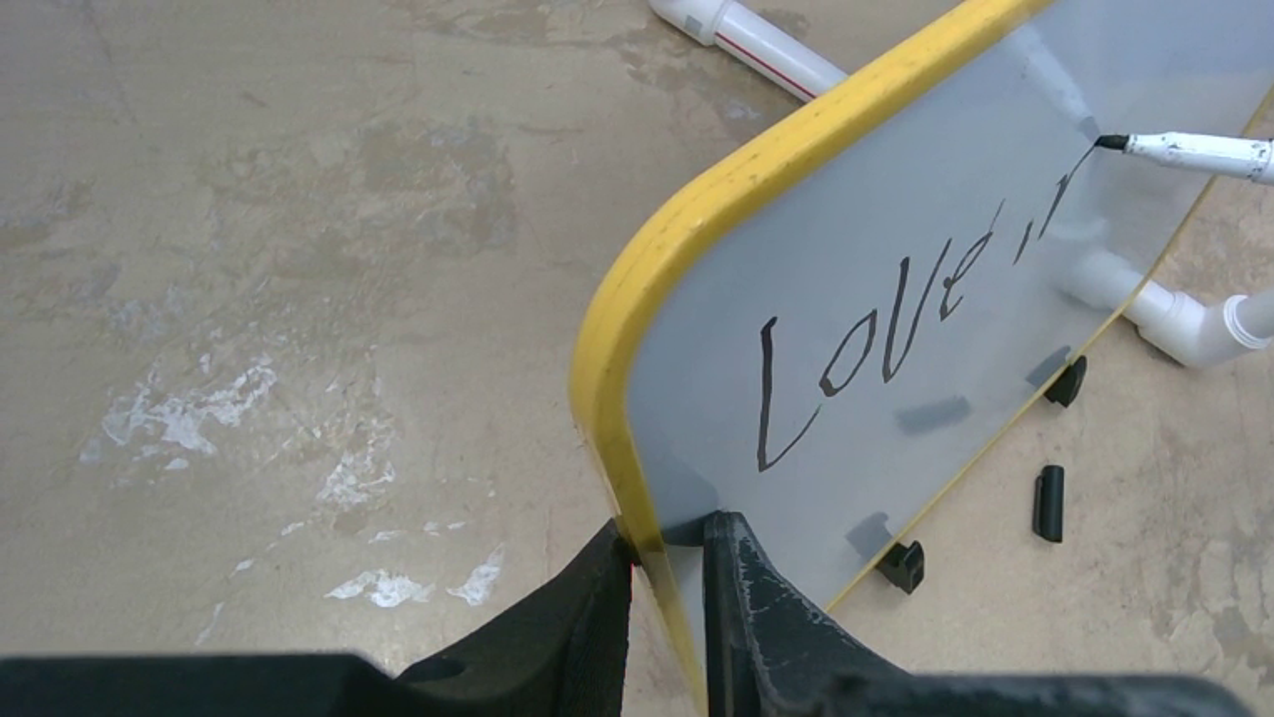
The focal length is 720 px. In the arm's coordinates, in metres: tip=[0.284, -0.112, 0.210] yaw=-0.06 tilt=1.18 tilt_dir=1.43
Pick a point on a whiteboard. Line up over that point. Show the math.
Whiteboard: pixel (846, 307)
Where the gripper would land: (679, 524)
Error right in the picture ≈ 0.022 m
Error up in the picture ≈ 0.032 m
Picture right, in the arm's axes = (cos(yaw), sin(yaw)) = (cos(-0.06), sin(-0.06)) = (0.998, -0.060)
Picture up, in the arm's axes = (-sin(yaw), cos(yaw)) = (0.060, 0.998)
Move = error right × picture right + error up × picture up = 0.022 × (0.998, -0.060) + 0.032 × (0.060, 0.998) = (0.024, 0.031) m
New position = tip + move = (0.284, -0.112) + (0.024, 0.031) = (0.308, -0.081) m
Distance to move = √(0.024² + 0.031²) = 0.039 m
Already lined up (within 0.02 m)? 0.039 ≥ 0.02, so no
